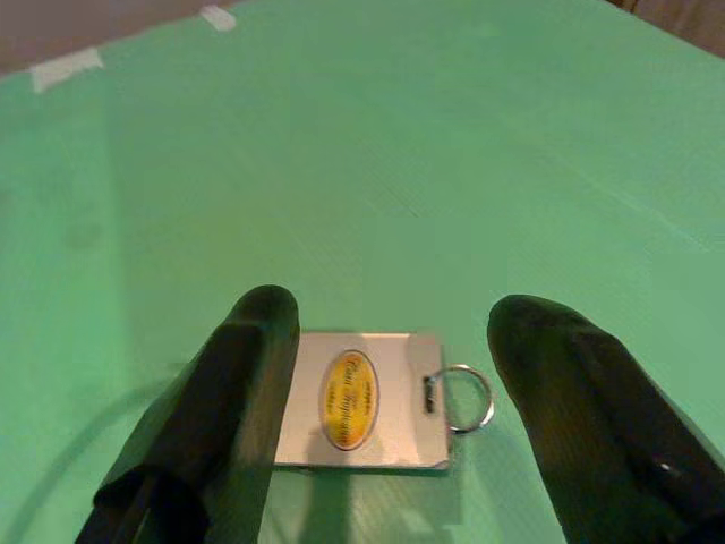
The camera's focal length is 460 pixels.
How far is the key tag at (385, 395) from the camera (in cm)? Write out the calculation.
Physical size ≈ 5.2 cm
Edge pixels: (384, 467), (386, 333)
Size in pixels = √((386 − 384)² + (467 − 333)²) = 134 px
Distance = focal length × physical size ÷ size in pixels = 460 × 5.2 ÷ 134 = 17.9 cm
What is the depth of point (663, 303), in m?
0.197
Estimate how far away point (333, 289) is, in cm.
20.9
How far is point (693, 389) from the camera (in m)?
0.177
